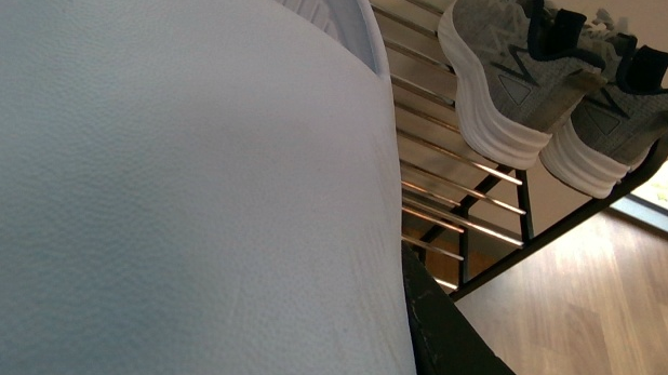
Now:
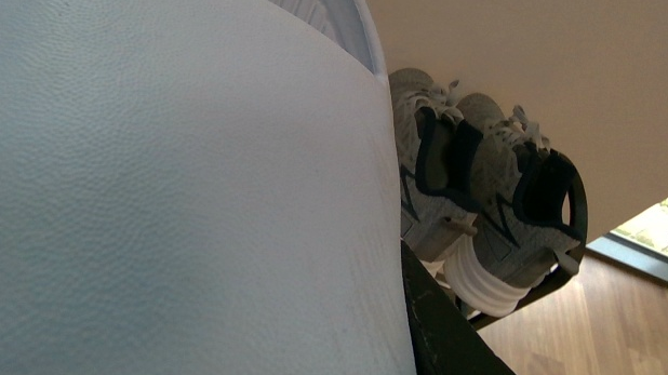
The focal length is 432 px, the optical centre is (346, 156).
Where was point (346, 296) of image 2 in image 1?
moved
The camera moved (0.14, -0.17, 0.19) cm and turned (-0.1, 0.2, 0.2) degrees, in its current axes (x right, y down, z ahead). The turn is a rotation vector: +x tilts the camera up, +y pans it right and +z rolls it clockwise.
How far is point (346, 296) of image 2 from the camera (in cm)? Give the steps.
Match in image 1: it moved, so can't triangulate
Depth: about 6.7 cm
